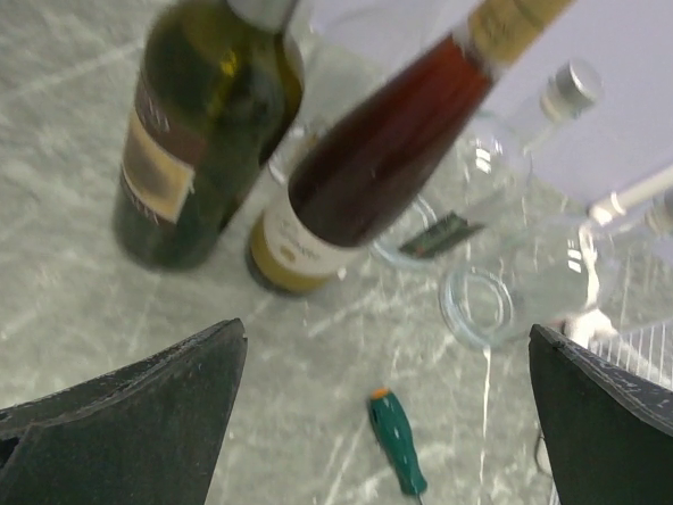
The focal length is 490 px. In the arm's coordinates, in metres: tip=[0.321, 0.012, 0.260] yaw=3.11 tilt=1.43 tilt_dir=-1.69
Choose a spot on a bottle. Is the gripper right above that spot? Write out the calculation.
Bottle: pixel (221, 85)
Where the gripper would land: (195, 449)
Offset right in the image ~ -0.061 m (measured in the arm's xy plane; from this camera angle, the point appears right of the landing spot)
Offset up in the image ~ 0.116 m
Image right, in the arm's axes = (cos(yaw), sin(yaw)) = (cos(3.11), sin(3.11)) = (-1.000, 0.032)
Image up, in the arm's axes = (-sin(yaw), cos(yaw)) = (-0.032, -1.000)
Move = offset right * image right + offset up * image up = -0.061 * (-1.000, 0.032) + 0.116 * (-0.032, -1.000) = (0.057, -0.118) m
Target = tip + move = (0.321, 0.012) + (0.057, -0.118) = (0.378, -0.106) m
Distance to move = sqrt(0.057**2 + (-0.118)**2) = 0.131 m
Lined up (within 0.02 m)? 0.131 >= 0.02, so no
